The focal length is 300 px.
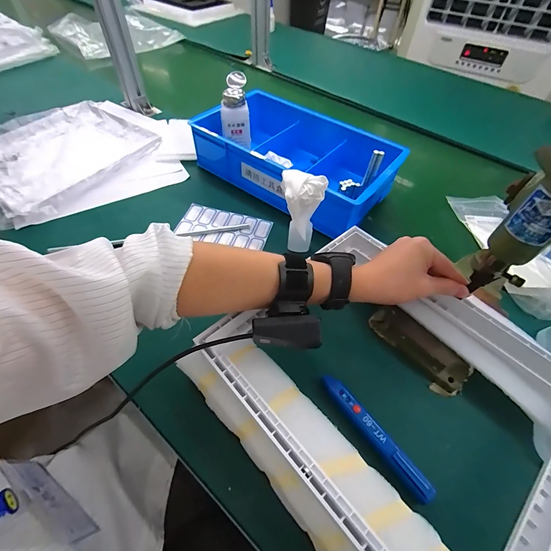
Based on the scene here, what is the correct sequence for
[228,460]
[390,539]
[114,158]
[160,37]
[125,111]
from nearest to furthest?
1. [390,539]
2. [228,460]
3. [114,158]
4. [125,111]
5. [160,37]

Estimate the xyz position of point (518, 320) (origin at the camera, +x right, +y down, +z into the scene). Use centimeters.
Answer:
(33.0, 6.1, 40.3)

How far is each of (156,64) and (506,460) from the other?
4.361 ft

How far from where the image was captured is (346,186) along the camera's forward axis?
46.4cm

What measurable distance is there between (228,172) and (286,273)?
333 mm

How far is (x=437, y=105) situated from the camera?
111.8 centimetres

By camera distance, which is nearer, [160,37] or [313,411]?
[313,411]

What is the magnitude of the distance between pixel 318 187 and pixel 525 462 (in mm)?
375

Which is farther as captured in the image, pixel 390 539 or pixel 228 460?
pixel 228 460

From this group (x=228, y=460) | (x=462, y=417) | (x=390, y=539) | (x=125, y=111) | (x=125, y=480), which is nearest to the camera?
(x=390, y=539)

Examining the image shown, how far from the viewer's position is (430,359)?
35.0 centimetres

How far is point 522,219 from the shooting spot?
251 mm

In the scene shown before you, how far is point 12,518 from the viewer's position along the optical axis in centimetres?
22.3

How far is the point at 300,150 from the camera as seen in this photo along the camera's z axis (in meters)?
0.611

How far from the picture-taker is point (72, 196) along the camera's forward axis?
506 mm

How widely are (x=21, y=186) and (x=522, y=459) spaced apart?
0.817 metres

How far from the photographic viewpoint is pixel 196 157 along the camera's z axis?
58.1 centimetres

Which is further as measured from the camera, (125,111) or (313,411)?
(125,111)

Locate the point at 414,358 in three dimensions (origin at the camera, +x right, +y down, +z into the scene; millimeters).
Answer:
(170, 102, 364)

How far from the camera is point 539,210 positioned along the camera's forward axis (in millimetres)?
237

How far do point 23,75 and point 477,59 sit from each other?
1429 millimetres

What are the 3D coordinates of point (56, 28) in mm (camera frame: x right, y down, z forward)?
(-741, -834, 1001)

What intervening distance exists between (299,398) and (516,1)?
50.91 inches
